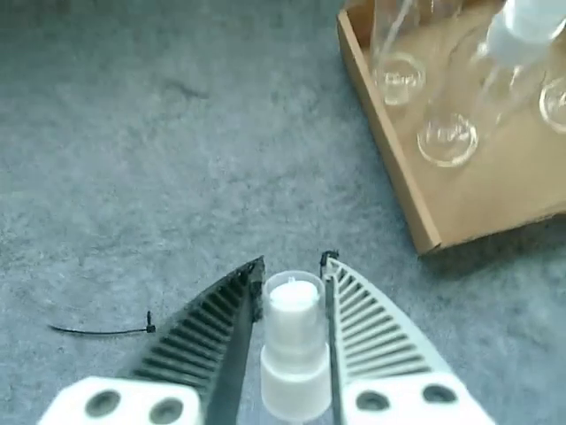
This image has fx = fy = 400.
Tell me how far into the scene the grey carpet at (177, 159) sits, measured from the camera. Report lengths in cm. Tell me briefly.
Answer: Looks like 28.5 centimetres.
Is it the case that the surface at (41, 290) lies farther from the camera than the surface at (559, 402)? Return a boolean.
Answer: True
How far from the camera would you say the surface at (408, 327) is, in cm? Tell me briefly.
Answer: About 9.8 centimetres.
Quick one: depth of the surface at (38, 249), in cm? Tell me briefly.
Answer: Around 28.9 centimetres.
